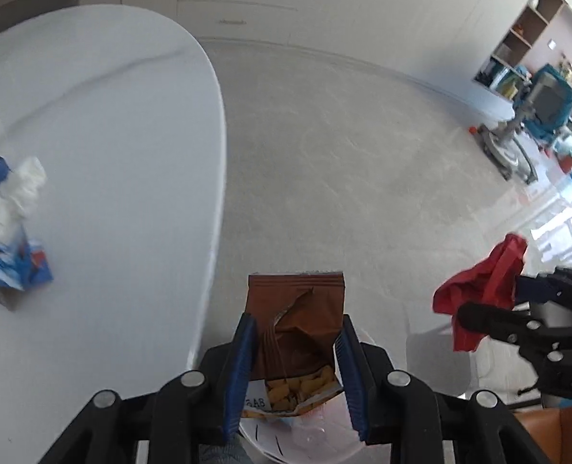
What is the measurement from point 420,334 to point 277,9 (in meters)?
2.032

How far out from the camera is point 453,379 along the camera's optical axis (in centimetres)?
98.1

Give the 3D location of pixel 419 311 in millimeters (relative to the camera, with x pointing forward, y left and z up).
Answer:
(1088, -542, -315)

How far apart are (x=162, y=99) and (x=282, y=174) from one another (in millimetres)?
960

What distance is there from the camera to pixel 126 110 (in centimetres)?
28.4

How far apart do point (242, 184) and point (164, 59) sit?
33.00 inches

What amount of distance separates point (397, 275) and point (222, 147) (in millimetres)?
1037

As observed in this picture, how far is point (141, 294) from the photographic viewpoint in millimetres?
199

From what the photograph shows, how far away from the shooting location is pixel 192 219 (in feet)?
0.778

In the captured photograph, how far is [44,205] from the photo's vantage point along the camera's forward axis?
211 mm

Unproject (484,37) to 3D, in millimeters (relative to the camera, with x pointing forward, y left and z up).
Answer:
(1532, -1513, 1571)

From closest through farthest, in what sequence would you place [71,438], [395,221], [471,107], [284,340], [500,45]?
1. [71,438]
2. [284,340]
3. [395,221]
4. [500,45]
5. [471,107]

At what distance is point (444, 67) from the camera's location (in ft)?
6.153

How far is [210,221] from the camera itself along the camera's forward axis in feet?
0.786

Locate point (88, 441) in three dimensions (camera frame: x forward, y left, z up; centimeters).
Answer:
(5.1, 5.4, -5.5)

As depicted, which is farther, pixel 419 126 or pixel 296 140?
pixel 419 126

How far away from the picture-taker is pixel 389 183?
137.7 cm

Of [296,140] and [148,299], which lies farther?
[296,140]

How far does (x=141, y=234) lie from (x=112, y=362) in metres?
0.103

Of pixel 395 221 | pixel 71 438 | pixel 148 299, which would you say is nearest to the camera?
pixel 71 438

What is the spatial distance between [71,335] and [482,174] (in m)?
2.193

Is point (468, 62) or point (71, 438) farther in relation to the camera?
point (468, 62)

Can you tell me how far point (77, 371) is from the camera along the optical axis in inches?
6.24
